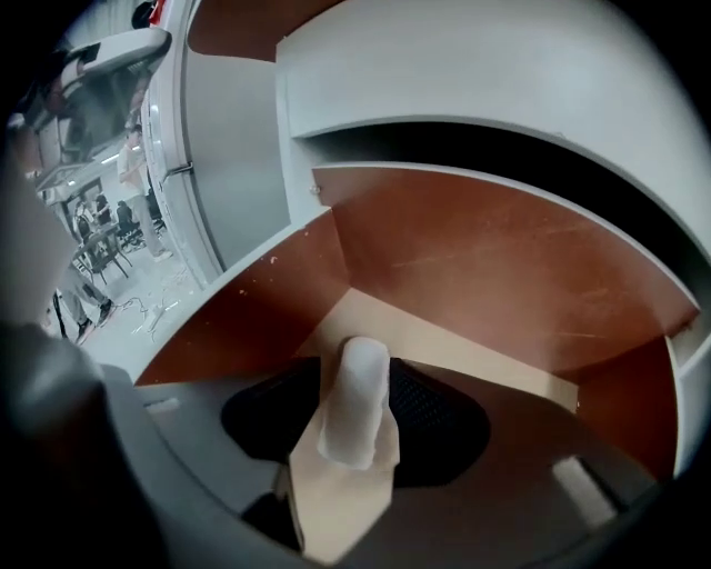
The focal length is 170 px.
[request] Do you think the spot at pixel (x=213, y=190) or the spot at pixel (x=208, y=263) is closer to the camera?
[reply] The spot at pixel (x=213, y=190).
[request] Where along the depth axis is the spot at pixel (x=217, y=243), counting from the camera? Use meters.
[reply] 0.374 meters.
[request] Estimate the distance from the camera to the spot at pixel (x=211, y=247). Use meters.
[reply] 0.364 meters.
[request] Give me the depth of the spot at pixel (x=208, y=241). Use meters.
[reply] 0.351 meters.
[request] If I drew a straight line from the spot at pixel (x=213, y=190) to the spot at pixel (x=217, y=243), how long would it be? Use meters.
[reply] 0.141 meters.
